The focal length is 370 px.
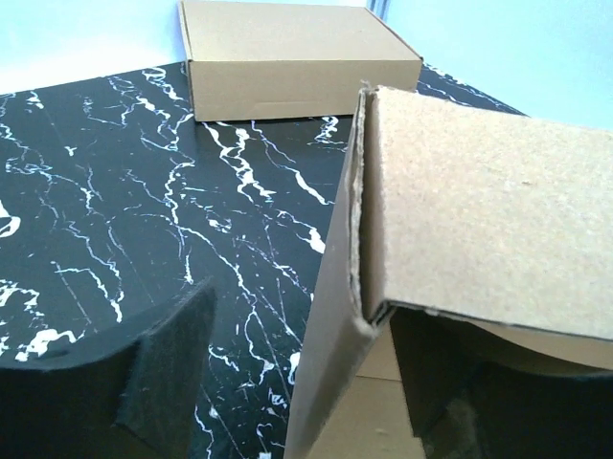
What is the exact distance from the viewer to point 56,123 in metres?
0.365

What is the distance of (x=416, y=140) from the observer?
0.074 m

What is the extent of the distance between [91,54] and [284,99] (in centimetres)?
24.9

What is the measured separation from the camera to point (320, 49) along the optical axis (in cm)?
40.4

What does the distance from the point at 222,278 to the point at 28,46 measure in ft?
1.209

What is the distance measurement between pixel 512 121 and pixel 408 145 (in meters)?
0.027

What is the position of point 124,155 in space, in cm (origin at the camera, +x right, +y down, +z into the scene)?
(-17.0, -7.2, 34.4)

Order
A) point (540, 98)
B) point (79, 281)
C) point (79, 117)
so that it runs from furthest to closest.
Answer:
point (540, 98) > point (79, 117) > point (79, 281)

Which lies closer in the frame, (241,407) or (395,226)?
(395,226)

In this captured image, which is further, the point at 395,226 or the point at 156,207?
the point at 156,207

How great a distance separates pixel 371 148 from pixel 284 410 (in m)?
0.179

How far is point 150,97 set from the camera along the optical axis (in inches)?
16.44

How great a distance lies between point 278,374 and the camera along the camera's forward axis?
0.731 ft

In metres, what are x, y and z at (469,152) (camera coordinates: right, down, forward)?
(0.032, -0.016, 0.074)

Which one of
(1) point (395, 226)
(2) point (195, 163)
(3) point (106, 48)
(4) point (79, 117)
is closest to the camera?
(1) point (395, 226)

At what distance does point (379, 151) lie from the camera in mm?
72

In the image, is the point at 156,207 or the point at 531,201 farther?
the point at 156,207

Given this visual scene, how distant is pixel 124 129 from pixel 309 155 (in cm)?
18.8

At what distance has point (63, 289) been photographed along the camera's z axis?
0.244m

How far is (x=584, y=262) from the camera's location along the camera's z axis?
61 mm

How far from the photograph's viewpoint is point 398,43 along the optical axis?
1.461 feet

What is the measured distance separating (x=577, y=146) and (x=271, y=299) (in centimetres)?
20.7

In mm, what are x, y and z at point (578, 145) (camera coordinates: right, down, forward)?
(57, -18, 78)
